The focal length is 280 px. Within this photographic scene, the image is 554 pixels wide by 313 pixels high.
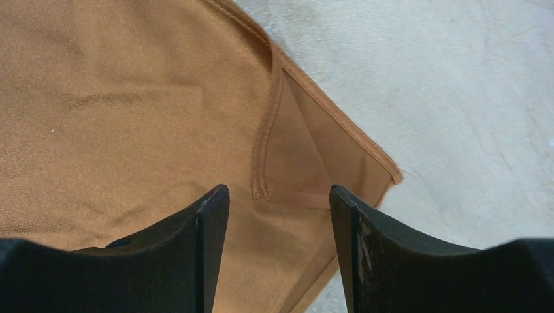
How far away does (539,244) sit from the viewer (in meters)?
0.034

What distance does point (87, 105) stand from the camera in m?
0.153

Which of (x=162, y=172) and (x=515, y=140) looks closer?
(x=162, y=172)

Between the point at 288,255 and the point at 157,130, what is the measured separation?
0.114 metres

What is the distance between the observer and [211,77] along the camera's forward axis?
0.169 m

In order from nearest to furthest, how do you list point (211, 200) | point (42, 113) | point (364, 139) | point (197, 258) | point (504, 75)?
point (197, 258) → point (211, 200) → point (42, 113) → point (364, 139) → point (504, 75)

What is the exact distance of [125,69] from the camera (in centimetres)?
15.6

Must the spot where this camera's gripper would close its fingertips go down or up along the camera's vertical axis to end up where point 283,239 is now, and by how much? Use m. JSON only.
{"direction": "down", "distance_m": 0.037}

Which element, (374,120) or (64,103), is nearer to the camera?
(64,103)

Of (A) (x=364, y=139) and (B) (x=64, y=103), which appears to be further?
(A) (x=364, y=139)

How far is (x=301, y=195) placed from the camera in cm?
18.9

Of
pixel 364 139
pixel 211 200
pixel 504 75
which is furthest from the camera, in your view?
pixel 504 75

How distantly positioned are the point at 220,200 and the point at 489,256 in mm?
103

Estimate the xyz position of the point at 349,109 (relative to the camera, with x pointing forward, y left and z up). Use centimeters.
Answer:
(19.3, -4.6, 3.5)

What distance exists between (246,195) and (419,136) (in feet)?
0.440

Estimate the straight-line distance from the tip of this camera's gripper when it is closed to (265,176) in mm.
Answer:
34

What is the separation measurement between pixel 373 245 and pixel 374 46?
0.518 feet

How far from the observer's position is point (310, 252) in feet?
0.637

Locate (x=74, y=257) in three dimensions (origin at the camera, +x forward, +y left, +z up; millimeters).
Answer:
(43, 32, -15)

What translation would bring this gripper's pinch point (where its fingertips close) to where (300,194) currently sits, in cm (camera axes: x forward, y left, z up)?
(3.9, -1.3, -0.7)

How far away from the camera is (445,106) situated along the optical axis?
0.214 m

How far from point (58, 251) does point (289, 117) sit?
0.501 feet

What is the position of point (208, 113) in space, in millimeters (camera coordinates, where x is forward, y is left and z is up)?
(170, 44, 29)

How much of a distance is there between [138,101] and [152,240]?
0.110m

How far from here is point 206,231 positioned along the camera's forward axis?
4.08 inches

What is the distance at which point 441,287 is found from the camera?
0.052m

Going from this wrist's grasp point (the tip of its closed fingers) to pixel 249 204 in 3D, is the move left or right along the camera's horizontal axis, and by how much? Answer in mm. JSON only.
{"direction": "left", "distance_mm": 19}
